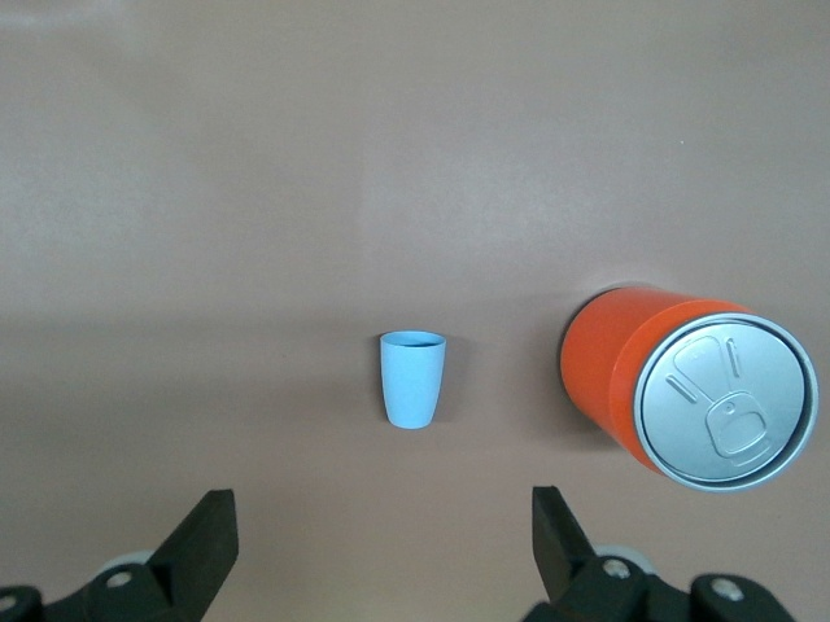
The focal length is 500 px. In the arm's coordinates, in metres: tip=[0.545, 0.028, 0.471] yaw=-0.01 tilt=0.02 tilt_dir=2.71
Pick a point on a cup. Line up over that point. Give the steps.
Cup: at (410, 353)
Going straight down, the gripper lands at: (413, 319)
Error right in the picture ~ -0.003 m
Error up in the picture ~ -0.030 m
Picture right, in the arm's axes = (cos(yaw), sin(yaw)) = (cos(-0.01), sin(-0.01)) = (1.000, -0.010)
Picture up, in the arm's axes = (-sin(yaw), cos(yaw)) = (0.010, 1.000)
Move = error right * picture right + error up * picture up = -0.003 * (1.000, -0.010) + (-0.030) * (0.010, 1.000) = (-0.003, -0.030) m
New position = tip + move = (0.545, 0.028) + (-0.003, -0.030) = (0.542, -0.002) m
Distance to move = sqrt((-0.003)**2 + (-0.030)**2) = 0.030 m
Lined up already (within 0.02 m)? 0.030 >= 0.02, so no
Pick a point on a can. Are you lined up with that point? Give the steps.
Can: at (698, 382)
Going straight down, the gripper lands at: (413, 319)
Error right in the picture ~ 0.256 m
Error up in the picture ~ -0.036 m
Picture right, in the arm's axes = (cos(yaw), sin(yaw)) = (cos(-0.01), sin(-0.01)) = (1.000, -0.010)
Picture up, in the arm's axes = (-sin(yaw), cos(yaw)) = (0.010, 1.000)
Move = error right * picture right + error up * picture up = 0.256 * (1.000, -0.010) + (-0.036) * (0.010, 1.000) = (0.256, -0.039) m
New position = tip + move = (0.545, 0.028) + (0.256, -0.039) = (0.801, -0.011) m
Distance to move = sqrt(0.256**2 + (-0.039)**2) = 0.259 m
Lined up (within 0.02 m)? 0.259 >= 0.02, so no
